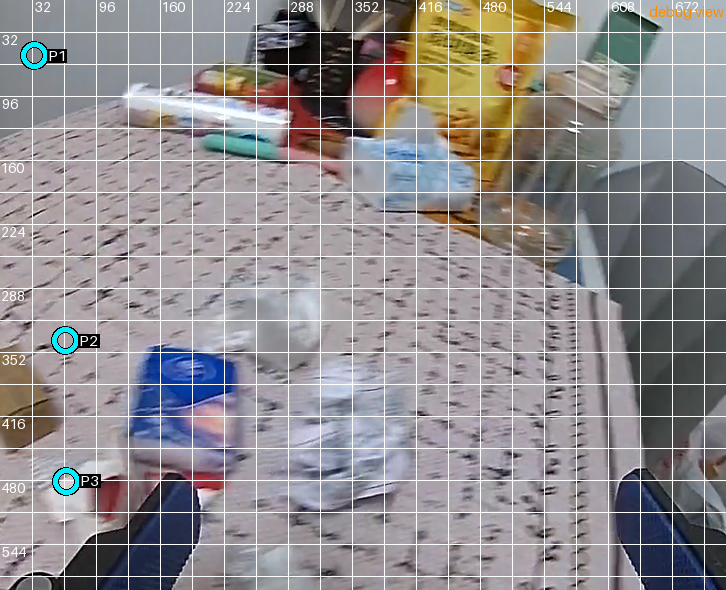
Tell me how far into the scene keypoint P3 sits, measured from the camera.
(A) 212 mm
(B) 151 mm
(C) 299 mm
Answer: (A) 212 mm
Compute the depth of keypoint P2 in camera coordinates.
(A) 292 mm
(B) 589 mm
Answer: (A) 292 mm
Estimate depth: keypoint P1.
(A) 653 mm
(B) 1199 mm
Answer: (B) 1199 mm
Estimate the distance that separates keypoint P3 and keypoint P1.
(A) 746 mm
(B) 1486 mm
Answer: (B) 1486 mm
